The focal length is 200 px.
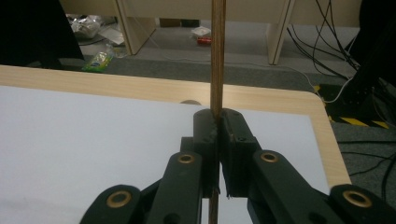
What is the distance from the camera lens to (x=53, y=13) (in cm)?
120.2

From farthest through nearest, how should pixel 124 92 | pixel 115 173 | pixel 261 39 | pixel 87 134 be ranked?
1. pixel 261 39
2. pixel 124 92
3. pixel 87 134
4. pixel 115 173

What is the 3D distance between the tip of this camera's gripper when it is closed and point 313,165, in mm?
231

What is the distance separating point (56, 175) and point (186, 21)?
2161 mm

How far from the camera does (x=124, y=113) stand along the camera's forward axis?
1.164 ft

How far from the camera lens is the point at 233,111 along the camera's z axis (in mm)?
106

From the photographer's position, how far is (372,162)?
1.008 metres

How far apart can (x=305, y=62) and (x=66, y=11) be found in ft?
6.506

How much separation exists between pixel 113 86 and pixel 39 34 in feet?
4.038

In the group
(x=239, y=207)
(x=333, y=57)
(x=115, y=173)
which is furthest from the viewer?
(x=333, y=57)

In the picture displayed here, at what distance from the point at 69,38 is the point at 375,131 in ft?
6.407

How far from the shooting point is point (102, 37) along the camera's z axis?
2.056 meters

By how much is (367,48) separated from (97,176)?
4.866ft

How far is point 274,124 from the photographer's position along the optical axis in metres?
0.327

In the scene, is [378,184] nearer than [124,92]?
No

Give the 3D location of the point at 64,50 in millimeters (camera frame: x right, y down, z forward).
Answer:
(-924, -427, 1398)

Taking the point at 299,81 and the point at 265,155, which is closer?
the point at 265,155

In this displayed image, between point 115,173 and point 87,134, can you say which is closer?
point 115,173

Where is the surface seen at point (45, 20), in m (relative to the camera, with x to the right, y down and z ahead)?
(-0.927, -0.555, 1.223)

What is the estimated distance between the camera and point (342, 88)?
126.3cm

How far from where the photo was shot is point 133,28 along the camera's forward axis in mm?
1719

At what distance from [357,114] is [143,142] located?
1395mm

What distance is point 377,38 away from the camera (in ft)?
3.285

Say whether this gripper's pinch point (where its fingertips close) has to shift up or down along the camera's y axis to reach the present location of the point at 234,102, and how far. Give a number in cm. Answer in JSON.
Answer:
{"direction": "up", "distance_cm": 2.6}

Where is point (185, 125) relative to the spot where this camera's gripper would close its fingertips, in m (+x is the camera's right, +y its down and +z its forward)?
(-0.029, 0.015, 0.219)

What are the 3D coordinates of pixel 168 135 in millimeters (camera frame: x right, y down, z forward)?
(-46, 37, 318)

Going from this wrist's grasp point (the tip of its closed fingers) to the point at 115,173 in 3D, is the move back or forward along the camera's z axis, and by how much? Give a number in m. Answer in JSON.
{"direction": "forward", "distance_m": 0.163}
